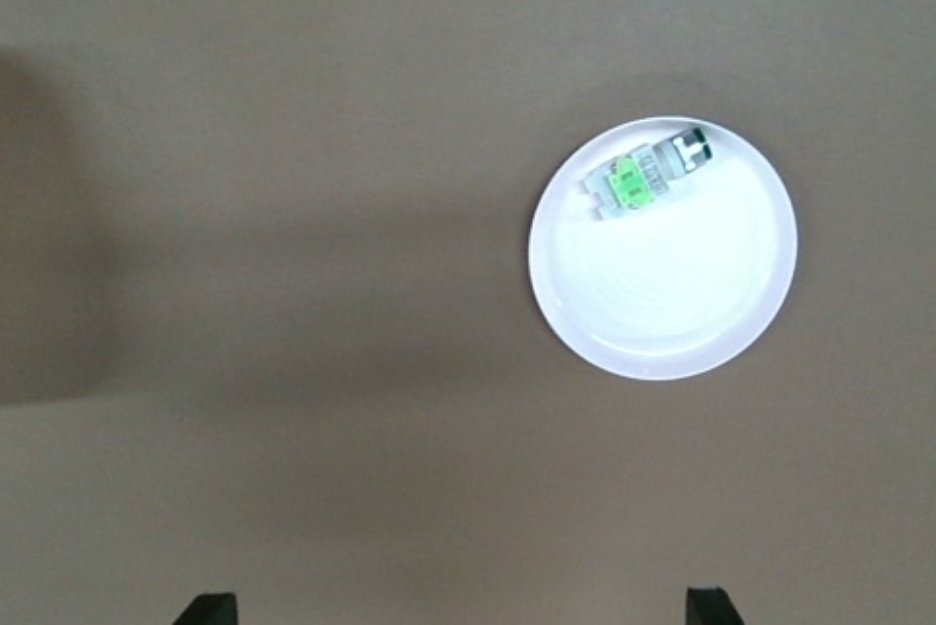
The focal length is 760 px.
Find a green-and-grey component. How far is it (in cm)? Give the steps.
Location: (629, 183)
Opposite edges: (597, 200), (707, 144)
Apparent size = sqrt((707 - 597)^2 + (200 - 144)^2) = 123 px
Real size ≈ 8.0 cm
Distance = focal length * real size / apparent size = 760 * 8.0 / 123 = 49.4 cm
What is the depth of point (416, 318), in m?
0.559
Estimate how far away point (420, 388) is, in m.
0.575
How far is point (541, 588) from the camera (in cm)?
62.0
